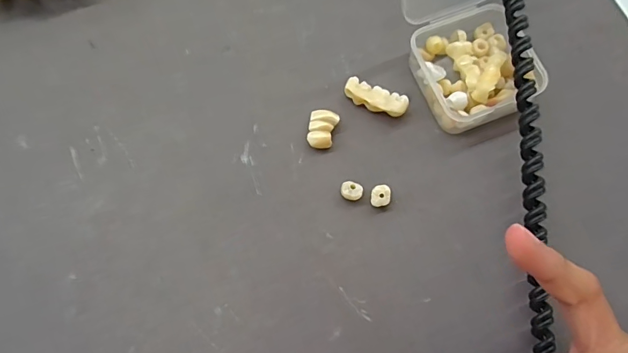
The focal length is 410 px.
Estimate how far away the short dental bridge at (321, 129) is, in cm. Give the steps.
Opposite edges: (322, 109), (322, 150)
Real size ≈ 2.1 cm
Size in the image = 150 − 109 = 41 px
Distance from the camera = focal length × real size / size in the image = 410 × 2.1 / 41 = 21.0 cm
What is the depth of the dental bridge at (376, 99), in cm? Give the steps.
Opposite edges: (344, 86), (407, 110)
Real size ≈ 3.4 cm
Size in the image = √((407 − 344)² + (110 − 86)²) = 67 px
Distance from the camera = focal length × real size / size in the image = 410 × 3.4 / 67 = 20.8 cm
